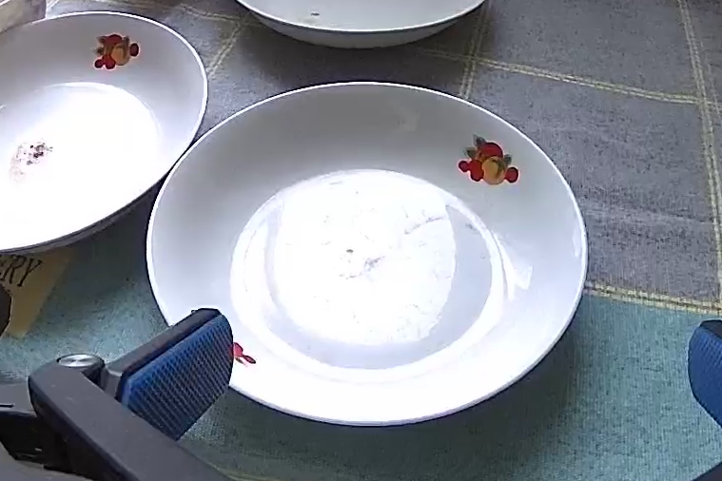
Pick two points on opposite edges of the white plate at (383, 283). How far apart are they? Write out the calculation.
Actual size ≈ 17.8 cm
Opposite edges: (147, 253), (585, 253)
Size in pixels = 585 − 147 = 438 px
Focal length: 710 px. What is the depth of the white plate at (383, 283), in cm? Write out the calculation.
Depth = focal length × actual size ÷ size in pixels = 710 × 17.8 ÷ 438 = 28.9 cm
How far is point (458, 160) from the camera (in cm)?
34.2
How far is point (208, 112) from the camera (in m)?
0.367
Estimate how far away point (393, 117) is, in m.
0.346
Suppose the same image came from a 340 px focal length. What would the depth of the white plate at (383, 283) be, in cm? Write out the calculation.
Depth = focal length × actual size ÷ size in pixels = 340 × 17.8 ÷ 438 = 13.8 cm
